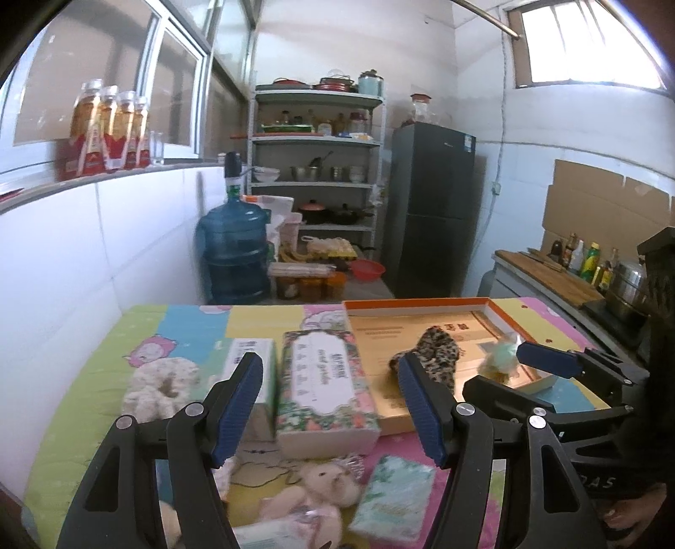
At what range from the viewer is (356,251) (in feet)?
5.455

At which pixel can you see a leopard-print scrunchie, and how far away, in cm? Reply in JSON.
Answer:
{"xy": [434, 359], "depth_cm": 29.7}

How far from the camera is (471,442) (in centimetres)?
5.7

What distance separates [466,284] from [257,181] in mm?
2020

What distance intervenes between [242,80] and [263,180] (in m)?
0.919

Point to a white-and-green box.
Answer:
(265,389)

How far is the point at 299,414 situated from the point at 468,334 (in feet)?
1.067

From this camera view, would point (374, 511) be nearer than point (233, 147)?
Yes

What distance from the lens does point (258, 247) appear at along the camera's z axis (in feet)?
3.235

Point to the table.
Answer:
(85, 380)

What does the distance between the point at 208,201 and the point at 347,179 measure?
143.1cm

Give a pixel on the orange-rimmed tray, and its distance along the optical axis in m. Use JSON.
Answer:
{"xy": [422, 304], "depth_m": 0.439}

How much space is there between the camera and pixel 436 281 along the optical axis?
216.7 cm

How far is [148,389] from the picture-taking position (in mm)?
180

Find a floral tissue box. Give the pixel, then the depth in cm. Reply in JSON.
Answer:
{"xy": [325, 388], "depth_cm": 22.0}

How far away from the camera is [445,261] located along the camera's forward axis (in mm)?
2090

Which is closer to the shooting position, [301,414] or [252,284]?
[301,414]

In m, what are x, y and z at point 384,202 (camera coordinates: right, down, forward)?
(0.471, -0.778, 2.246)

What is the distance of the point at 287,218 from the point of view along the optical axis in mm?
1352

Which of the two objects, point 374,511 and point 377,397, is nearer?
point 374,511

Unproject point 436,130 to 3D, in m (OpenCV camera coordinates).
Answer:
(0.764, -1.166, 1.550)

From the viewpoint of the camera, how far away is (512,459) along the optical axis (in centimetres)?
5.7

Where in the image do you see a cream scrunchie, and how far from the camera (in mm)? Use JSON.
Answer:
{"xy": [162, 384], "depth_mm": 208}
